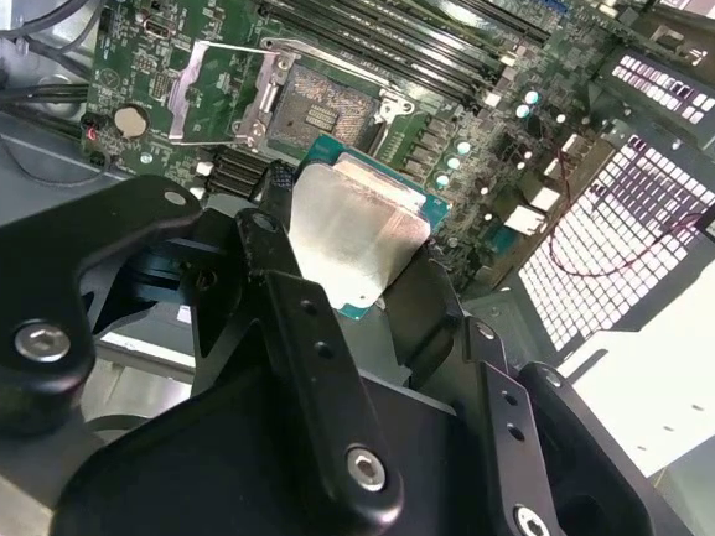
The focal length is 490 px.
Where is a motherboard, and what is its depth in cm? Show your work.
Pixel: (449, 68)
Edge pixels: (83, 126), (596, 126)
Apparent span = 596 - 83 = 513 px
Real span ~ 32.4 cm
Depth = focal length * real span / apparent span = 490 * 32.4 / 513 = 30.9 cm
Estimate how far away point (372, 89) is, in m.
0.303
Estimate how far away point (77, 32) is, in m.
0.303
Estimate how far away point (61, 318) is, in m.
0.065
